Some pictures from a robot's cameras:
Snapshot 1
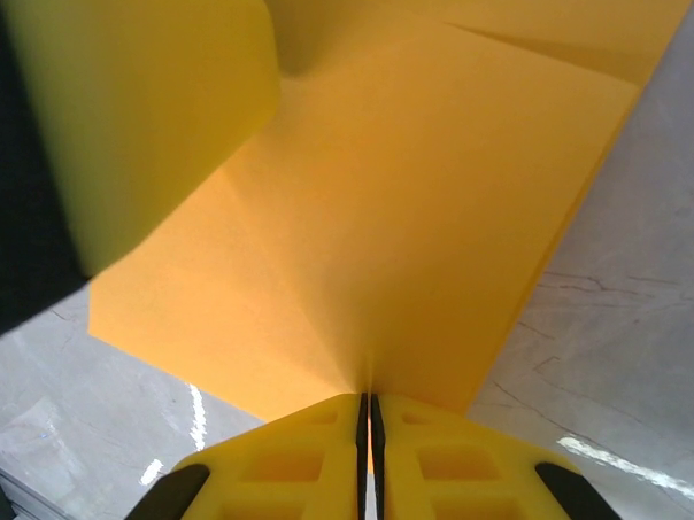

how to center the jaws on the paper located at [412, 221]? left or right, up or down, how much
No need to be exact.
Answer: 0.01 m to the right and 0.04 m up.
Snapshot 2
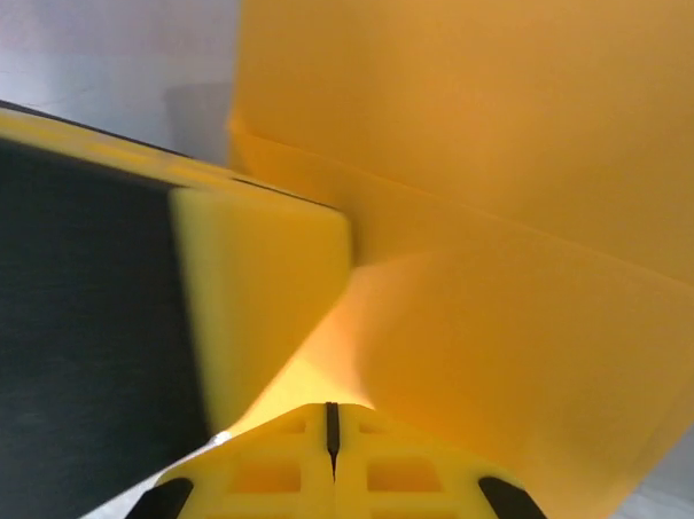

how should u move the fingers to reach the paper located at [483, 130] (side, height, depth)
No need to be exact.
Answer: About 0.02 m to the right, 0.06 m up and 0.00 m forward.
